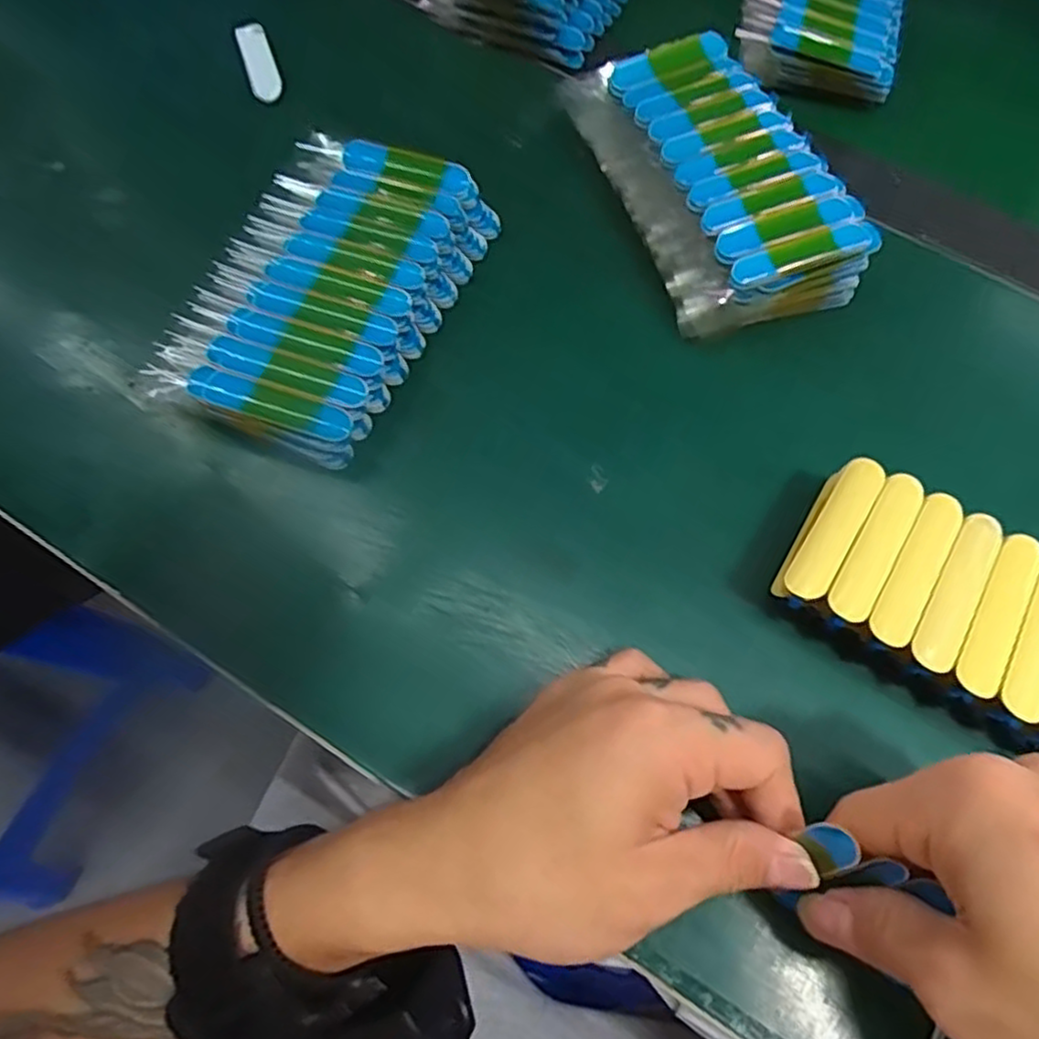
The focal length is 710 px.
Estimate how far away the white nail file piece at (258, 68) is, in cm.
37.7
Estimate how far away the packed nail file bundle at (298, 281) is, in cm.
31.6
